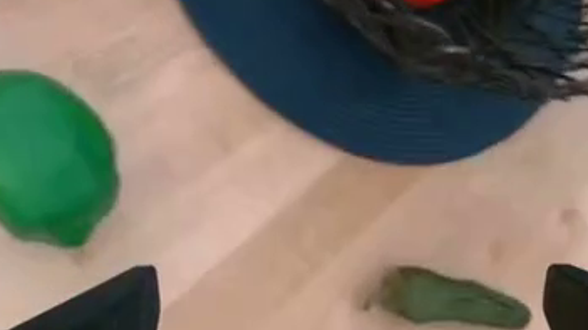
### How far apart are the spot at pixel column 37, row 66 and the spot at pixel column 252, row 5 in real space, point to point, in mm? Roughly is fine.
about 129 mm

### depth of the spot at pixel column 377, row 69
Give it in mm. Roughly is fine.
about 374 mm

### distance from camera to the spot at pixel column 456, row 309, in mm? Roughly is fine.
about 350 mm

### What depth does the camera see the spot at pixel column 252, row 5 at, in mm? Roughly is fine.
about 341 mm

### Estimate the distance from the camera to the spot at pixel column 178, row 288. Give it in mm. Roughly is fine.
about 304 mm

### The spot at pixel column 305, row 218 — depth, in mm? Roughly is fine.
about 343 mm

